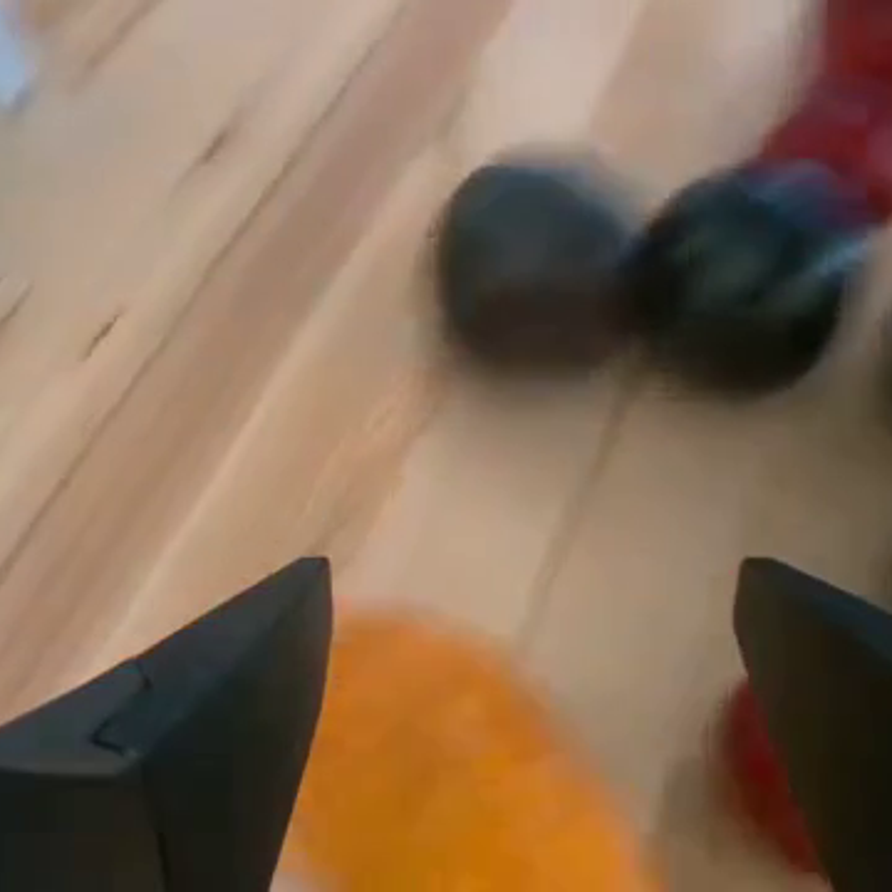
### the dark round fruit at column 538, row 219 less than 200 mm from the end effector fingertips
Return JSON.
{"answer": true}

